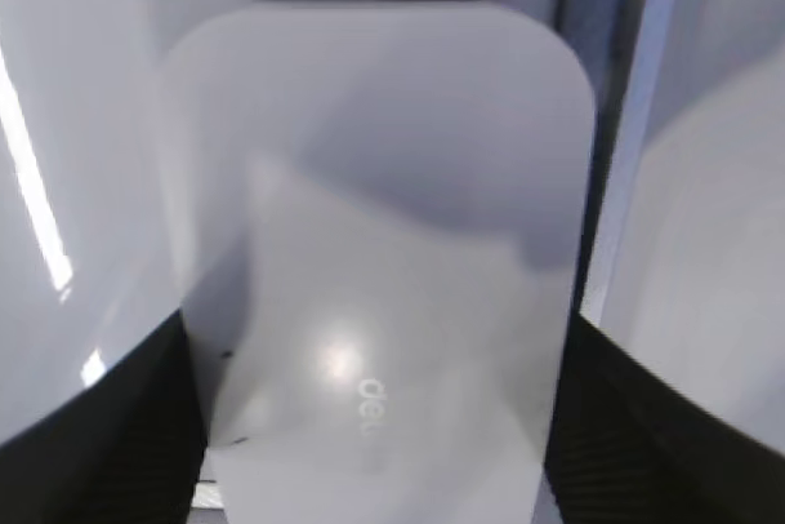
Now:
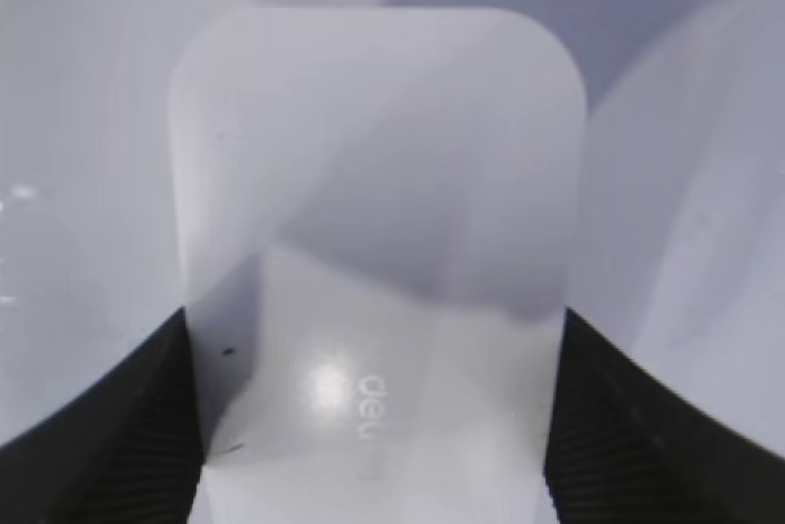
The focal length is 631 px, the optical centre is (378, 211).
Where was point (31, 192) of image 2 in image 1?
out of view
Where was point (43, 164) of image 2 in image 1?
out of view
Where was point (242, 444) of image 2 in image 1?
moved
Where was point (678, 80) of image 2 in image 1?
out of view
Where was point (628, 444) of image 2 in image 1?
on the gripper
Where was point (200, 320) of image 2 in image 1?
moved
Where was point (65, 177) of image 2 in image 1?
out of view
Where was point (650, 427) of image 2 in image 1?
on the gripper
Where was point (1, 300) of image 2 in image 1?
out of view
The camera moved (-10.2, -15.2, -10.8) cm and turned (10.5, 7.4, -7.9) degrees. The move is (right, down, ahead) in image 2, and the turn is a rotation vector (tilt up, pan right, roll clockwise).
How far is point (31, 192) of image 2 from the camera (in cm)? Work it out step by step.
In image 1: out of view, so can't triangulate
Depth by eye ≈ 16.9 cm
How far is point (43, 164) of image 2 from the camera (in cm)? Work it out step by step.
In image 1: out of view, so can't triangulate
Depth by eye ≈ 16.6 cm
